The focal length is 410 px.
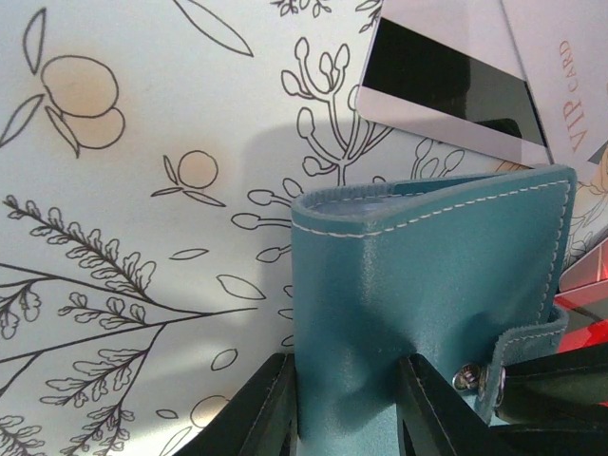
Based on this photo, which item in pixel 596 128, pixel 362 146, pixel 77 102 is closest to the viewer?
pixel 77 102

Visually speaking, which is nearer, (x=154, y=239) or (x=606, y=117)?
(x=154, y=239)

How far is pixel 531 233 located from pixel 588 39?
0.051 meters

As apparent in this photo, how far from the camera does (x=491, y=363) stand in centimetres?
9.7

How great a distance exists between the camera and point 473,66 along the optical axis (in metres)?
0.086

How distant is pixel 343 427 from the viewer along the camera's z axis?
0.087 m

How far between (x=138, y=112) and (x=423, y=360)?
0.231 feet

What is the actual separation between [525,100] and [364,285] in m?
0.063

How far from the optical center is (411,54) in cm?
7.9

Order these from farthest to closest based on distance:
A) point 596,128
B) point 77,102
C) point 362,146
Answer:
point 596,128 → point 362,146 → point 77,102

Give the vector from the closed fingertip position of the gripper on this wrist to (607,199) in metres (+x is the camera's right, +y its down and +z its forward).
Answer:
(0.087, -0.044, 0.029)

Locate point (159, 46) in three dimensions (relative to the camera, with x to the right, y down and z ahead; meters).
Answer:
(-0.022, -0.028, 0.064)

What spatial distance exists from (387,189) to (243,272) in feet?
0.113

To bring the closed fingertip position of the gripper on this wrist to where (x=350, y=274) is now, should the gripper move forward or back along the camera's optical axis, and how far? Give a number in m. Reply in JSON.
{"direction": "back", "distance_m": 0.023}

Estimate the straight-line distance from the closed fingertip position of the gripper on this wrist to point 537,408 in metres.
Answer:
0.050

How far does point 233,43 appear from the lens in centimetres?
6.8

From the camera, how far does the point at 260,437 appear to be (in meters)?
0.062

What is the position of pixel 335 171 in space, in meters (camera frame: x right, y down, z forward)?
(0.007, -0.011, 0.083)

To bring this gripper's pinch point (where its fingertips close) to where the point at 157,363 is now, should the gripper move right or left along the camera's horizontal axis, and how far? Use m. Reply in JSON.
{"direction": "left", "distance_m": 0.039}

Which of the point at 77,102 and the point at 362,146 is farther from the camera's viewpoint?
the point at 362,146

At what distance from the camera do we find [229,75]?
6.9 centimetres

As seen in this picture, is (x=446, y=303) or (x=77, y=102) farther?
(x=446, y=303)

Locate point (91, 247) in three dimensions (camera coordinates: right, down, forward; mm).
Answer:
(-35, 3, 71)

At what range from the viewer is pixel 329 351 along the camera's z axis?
0.079m

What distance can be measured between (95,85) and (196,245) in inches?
1.20

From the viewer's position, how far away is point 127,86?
0.212 feet

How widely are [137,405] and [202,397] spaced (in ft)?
0.042
